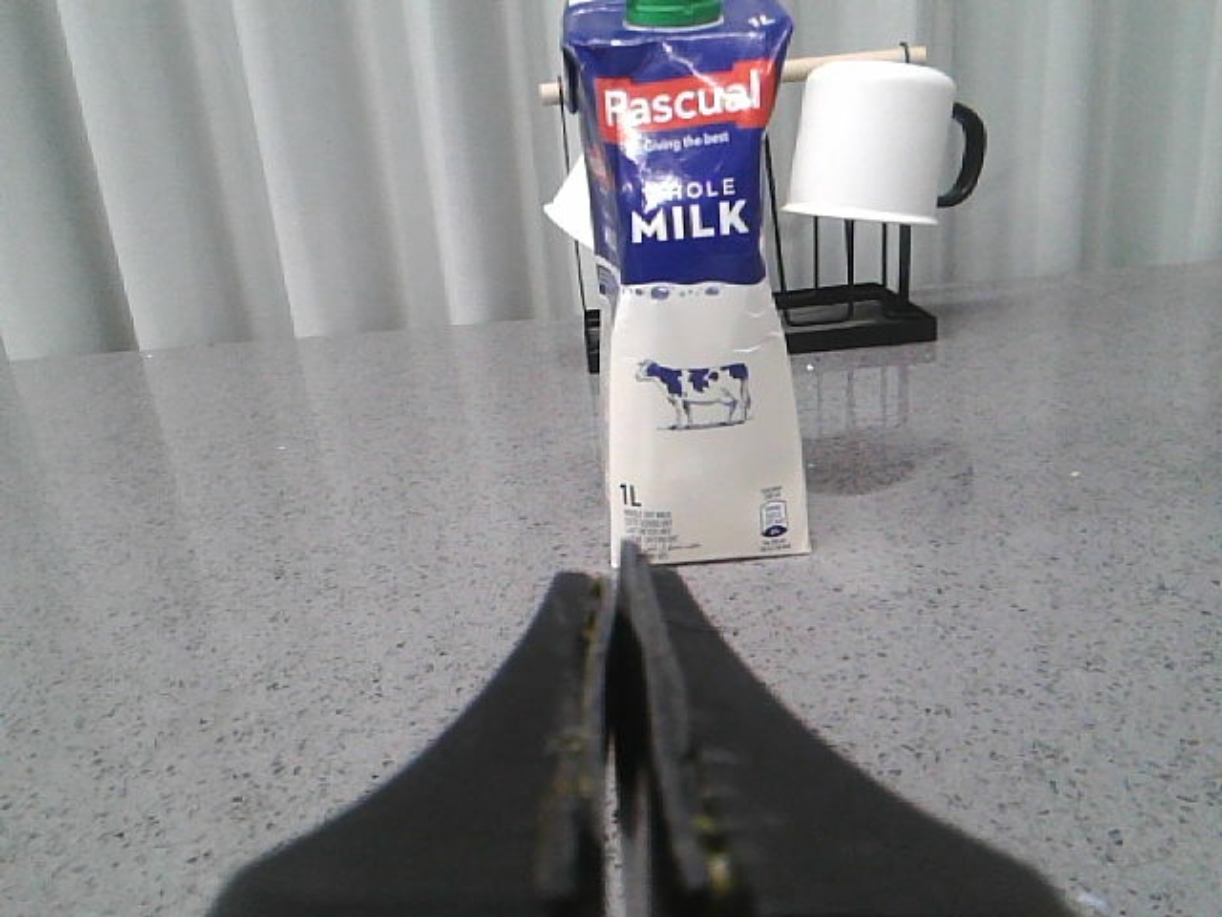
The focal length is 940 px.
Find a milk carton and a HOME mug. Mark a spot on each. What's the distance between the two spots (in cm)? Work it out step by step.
Milk carton: pixel (673, 94), depth: about 29.1 cm
HOME mug: pixel (875, 115), depth: about 53.8 cm
Offset in the image plane: about 15.0 cm
Depth offset = 53.8 - 29.1 = 24.7 cm
Distance = sqrt(offset in the image plane^2 + depth offset^2) = sqrt(15.0^2 + 24.7^2) = 28.9 cm
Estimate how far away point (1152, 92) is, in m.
0.734
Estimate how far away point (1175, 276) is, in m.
0.749
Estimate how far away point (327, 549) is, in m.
0.397
